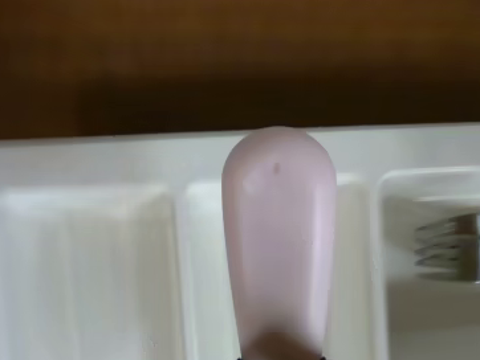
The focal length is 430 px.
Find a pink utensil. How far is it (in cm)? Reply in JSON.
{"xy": [277, 170], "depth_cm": 7.7}
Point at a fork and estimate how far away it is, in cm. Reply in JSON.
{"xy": [468, 249], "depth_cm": 22.8}
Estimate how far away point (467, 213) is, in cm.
23.0
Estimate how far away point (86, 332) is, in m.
0.225
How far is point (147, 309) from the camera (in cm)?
22.6
